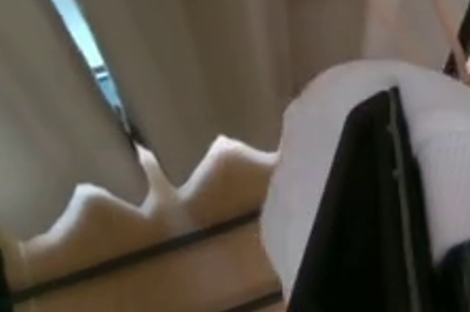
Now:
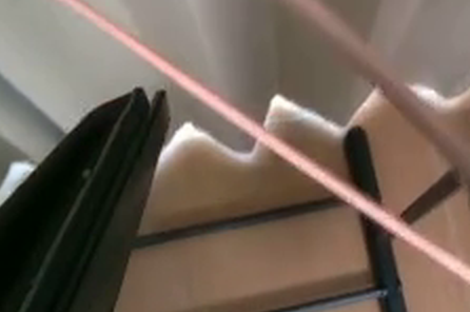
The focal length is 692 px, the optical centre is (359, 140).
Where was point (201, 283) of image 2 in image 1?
[248, 265]
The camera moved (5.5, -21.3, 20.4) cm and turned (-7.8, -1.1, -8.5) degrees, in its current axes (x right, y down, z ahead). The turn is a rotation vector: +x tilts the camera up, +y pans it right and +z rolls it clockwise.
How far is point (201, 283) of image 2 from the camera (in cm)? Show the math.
In image 1: (248, 265)
Lens distortion: small
Without the rotation = (248, 265) rotated by (7.8, 1.1, 8.5) degrees = (253, 153)
Shift in y = 153 - 283 = -130 px
Pixels from centre = 153 - 140 = 13 px
Depth = (focal length × move down - pixels from centre × move ahead) / shift = (692 × (-21.3) - 13 × 20.4) / (-130) = (-14739.6 - 265.2) / (-130) = -15004.8 / (-130) = 115.4 cm
